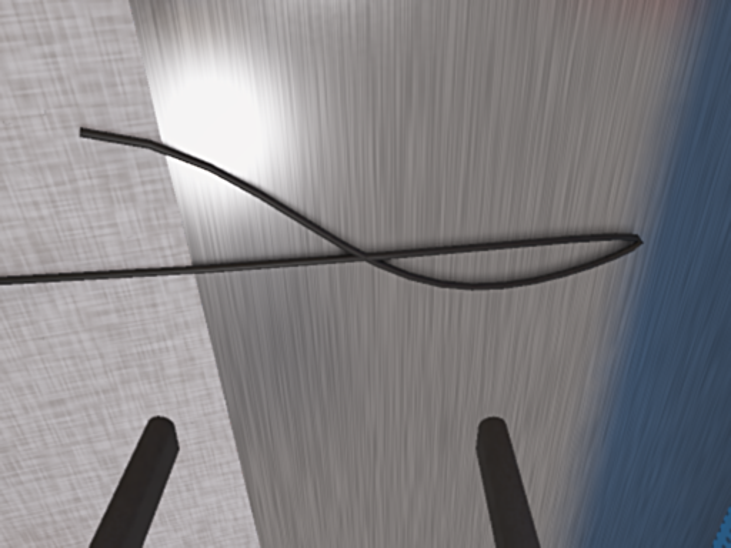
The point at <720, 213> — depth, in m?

~0.361m

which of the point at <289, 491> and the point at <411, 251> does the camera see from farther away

The point at <289, 491>

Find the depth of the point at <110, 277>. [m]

~0.287m

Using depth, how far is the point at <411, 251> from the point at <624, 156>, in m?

~0.126m

